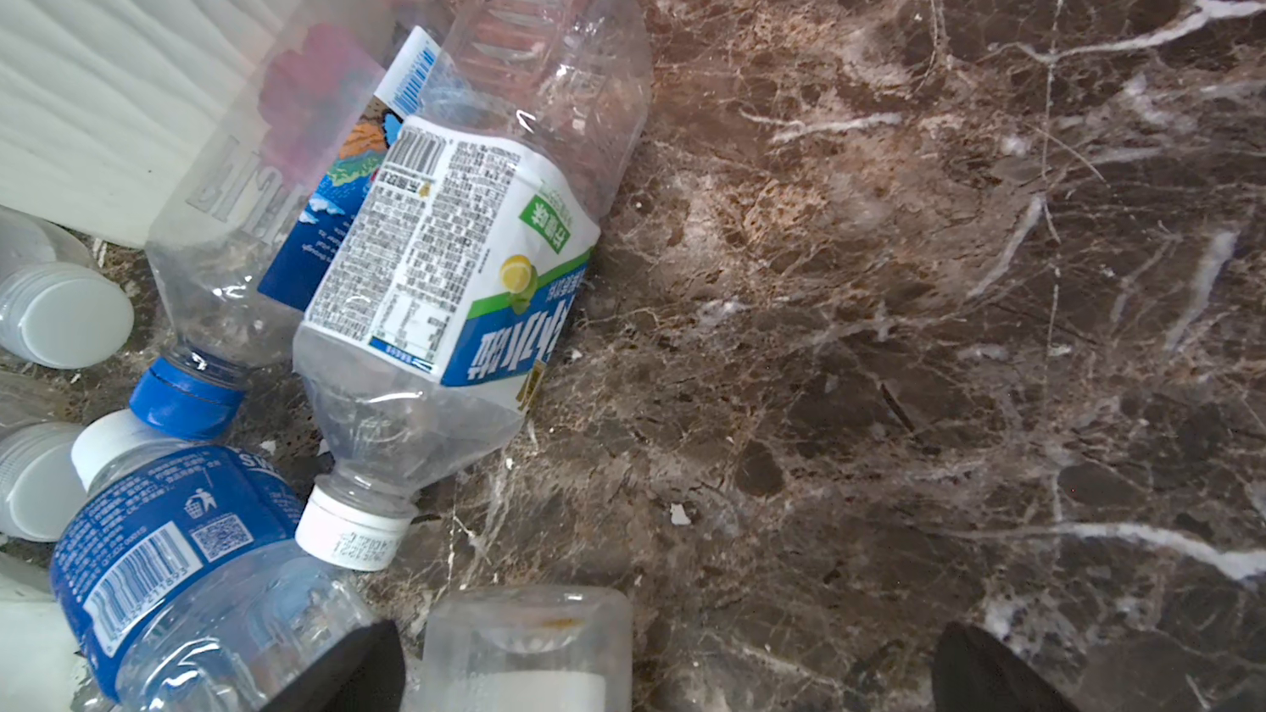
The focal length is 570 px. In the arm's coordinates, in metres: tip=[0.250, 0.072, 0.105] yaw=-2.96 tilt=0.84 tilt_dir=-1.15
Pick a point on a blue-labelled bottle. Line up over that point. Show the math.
Blue-labelled bottle: pixel (248, 228)
Where the gripper would land: (732, 607)
Gap right in the image ~ -0.152 m
Gap up in the image ~ 0.113 m
Image right, in the arm's axes = (cos(yaw), sin(yaw)) = (cos(-2.96), sin(-2.96)) = (-0.984, -0.181)
Image up, in the arm's axes = (-sin(yaw), cos(yaw)) = (0.181, -0.984)
Move = gap right * image right + gap up * image up = -0.152 * (-0.984, -0.181) + 0.113 * (0.181, -0.984) = (0.170, -0.084) m
Target = tip + move = (0.250, 0.072) + (0.170, -0.084) = (0.420, -0.012) m
Distance to move = sqrt(0.170**2 + (-0.084)**2) = 0.190 m
Lined up before the move (within 0.02 m)? 0.190 >= 0.02, so no
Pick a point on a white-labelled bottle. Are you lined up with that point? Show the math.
White-labelled bottle: pixel (441, 306)
Where the gripper would land: (732, 607)
Gap right in the image ~ -0.072 m
Gap up in the image ~ 0.078 m
Image right, in the arm's axes = (cos(yaw), sin(yaw)) = (cos(-2.96), sin(-2.96)) = (-0.984, -0.181)
Image up, in the arm's axes = (-sin(yaw), cos(yaw)) = (0.181, -0.984)
Move = gap right * image right + gap up * image up = -0.072 * (-0.984, -0.181) + 0.078 * (0.181, -0.984) = (0.085, -0.064) m
Target = tip + move = (0.250, 0.072) + (0.085, -0.064) = (0.335, 0.008) m
Distance to move = sqrt(0.085**2 + (-0.064)**2) = 0.106 m
Lined up (within 0.02 m)? 0.106 >= 0.02, so no
